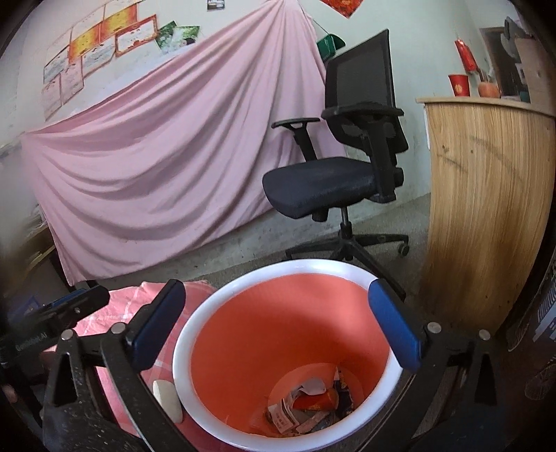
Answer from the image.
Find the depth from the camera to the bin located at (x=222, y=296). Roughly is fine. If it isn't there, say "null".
~30 centimeters
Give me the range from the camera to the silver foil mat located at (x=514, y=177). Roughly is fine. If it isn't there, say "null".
null
